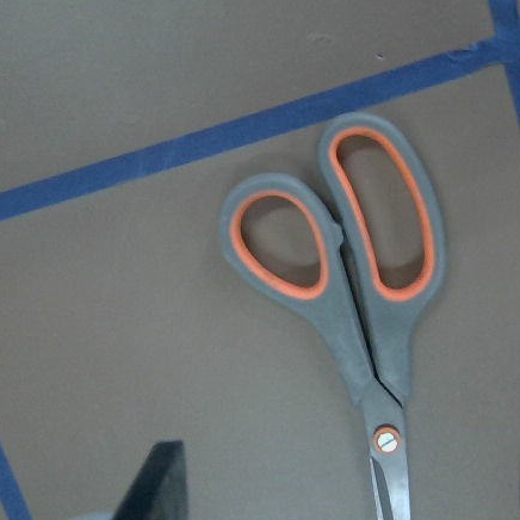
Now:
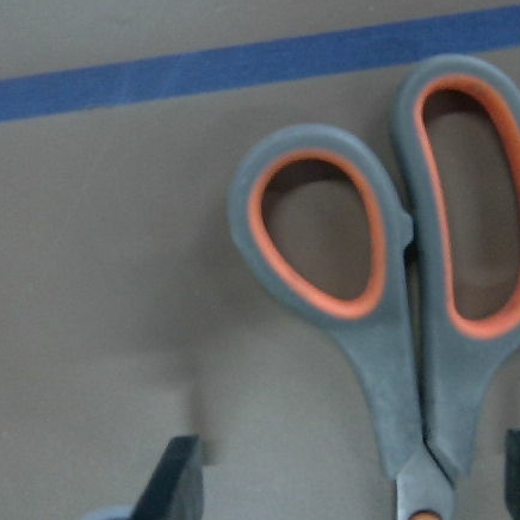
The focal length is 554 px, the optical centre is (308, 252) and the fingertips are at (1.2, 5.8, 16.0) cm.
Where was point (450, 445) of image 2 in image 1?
[393, 377]
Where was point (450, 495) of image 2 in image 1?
[400, 412]
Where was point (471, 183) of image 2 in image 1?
[380, 195]
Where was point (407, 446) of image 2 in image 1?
[363, 381]
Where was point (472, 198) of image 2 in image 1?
[383, 205]
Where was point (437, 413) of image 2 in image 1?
[379, 356]
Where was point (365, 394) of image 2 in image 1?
[329, 349]
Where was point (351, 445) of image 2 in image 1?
[329, 387]
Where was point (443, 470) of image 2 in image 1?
[393, 396]
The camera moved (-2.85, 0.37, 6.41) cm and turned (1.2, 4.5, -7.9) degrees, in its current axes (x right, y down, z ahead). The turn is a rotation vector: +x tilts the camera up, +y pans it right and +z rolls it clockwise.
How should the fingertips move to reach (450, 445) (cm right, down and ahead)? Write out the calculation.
In image 1: (393, 377)
Lens distortion: small
With the camera's turn undone = (393, 377) rotated by (-1.2, -4.5, 7.9) degrees = (331, 396)
Disparity in x = 331 − 450 = -119 px
Pixels from centre = 331 − 308 = 23 px
Depth = (focal length × move right − pixels from centre × move ahead) / disparity = (554 × (-2.85) − 23 × 6.41) / (-119) = (-1578.9 − 147.43) / (-119) = -1726.33 / (-119) = 14.5 cm
Right of the camera = (x − centre x) × depth / focal length = (450 − 308) × 14.5 / 554 = 3.7 cm
Down from the camera = (y − centre y) × depth / focal length = (445 − 252) × 14.5 / 554 = 5.1 cm
From the fingertips = (right, down, depth) − fingertips = (3.7, 5.1, 14.5) − (1.2, 5.8, 16.0) = (2.5, -0.7, -1.5) cm
Would closing now pinch that exact spot? maybe
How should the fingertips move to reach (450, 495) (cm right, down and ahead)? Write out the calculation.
In image 1: (400, 412)
Lens distortion: small
With the camera's turn undone = (400, 412) rotated by (-1.2, -4.5, 7.9) degrees = (333, 431)
Disparity in x = 333 − 450 = -117 px
Pixels from centre = 333 − 308 = 25 px
Depth = (focal length × move right − pixels from centre × move ahead) / disparity = (554 × (-2.85) − 25 × 6.41) / (-117) = (-1578.9 − 160.25) / (-117) = -1739.15 / (-117) = 14.9 cm
Right of the camera = (x − centre x) × depth / focal length = (450 − 308) × 14.9 / 554 = 3.8 cm
Down from the camera = (y − centre y) × depth / focal length = (495 − 252) × 14.9 / 554 = 6.5 cm
From the fingertips = (right, down, depth) − fingertips = (3.8, 6.5, 14.9) − (1.2, 5.8, 16.0) = (2.6, 0.7, -1.1) cm
Would closing now pinch that exact spot? maybe
